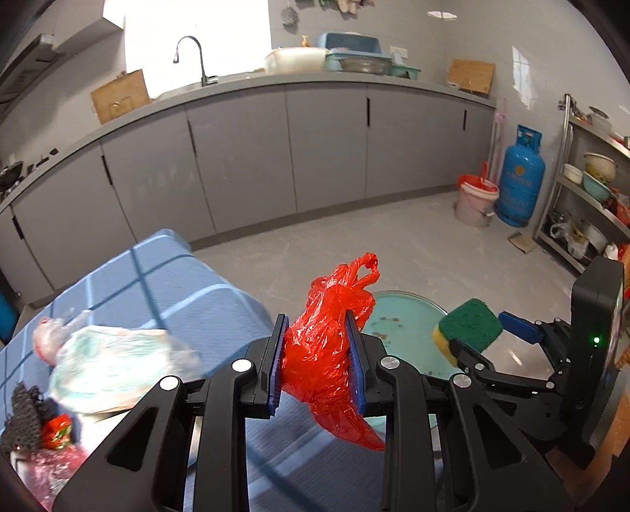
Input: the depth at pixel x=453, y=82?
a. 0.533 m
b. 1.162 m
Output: b. 1.162 m
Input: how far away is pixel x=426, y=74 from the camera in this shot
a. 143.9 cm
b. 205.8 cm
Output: a. 143.9 cm
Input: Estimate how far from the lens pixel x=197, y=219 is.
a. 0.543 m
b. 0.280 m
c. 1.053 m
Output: c. 1.053 m
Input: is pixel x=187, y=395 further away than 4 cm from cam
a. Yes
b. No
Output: a. Yes
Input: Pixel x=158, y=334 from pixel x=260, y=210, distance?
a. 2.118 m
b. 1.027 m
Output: b. 1.027 m
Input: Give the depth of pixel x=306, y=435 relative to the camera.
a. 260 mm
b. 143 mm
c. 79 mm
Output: b. 143 mm
